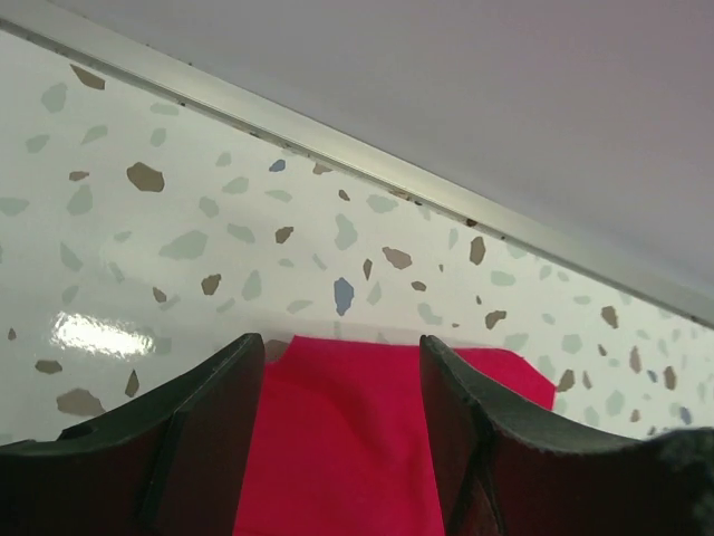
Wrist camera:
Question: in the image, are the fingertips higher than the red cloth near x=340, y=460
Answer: Yes

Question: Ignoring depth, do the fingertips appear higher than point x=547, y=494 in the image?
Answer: Yes

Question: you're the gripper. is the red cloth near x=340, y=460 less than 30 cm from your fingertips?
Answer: Yes

